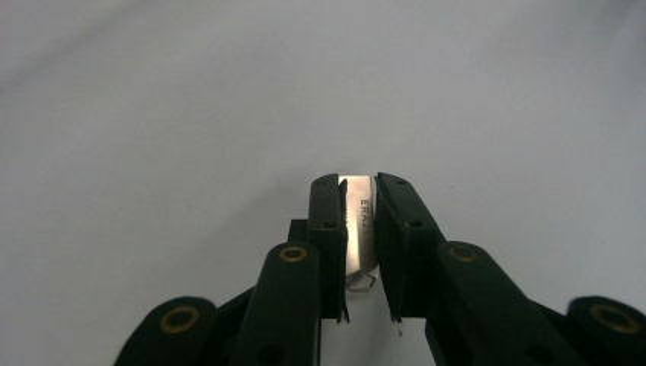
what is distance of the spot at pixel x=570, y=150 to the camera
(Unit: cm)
~14.0 cm
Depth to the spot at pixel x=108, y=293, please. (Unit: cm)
~10.2 cm
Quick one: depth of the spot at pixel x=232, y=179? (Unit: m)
~0.120 m
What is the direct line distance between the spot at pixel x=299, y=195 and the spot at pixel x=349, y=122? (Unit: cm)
~3.7 cm
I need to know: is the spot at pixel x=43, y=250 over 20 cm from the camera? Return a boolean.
false
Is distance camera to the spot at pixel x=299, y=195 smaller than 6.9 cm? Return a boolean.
false
